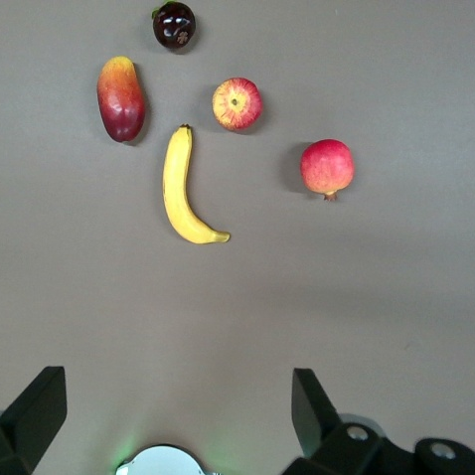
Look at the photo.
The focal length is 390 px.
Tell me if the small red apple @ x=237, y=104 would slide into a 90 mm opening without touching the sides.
yes
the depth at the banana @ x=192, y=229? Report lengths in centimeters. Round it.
60 cm
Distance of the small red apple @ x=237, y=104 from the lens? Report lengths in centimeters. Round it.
53 cm
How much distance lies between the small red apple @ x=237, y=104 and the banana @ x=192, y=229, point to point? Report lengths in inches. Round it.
8 in
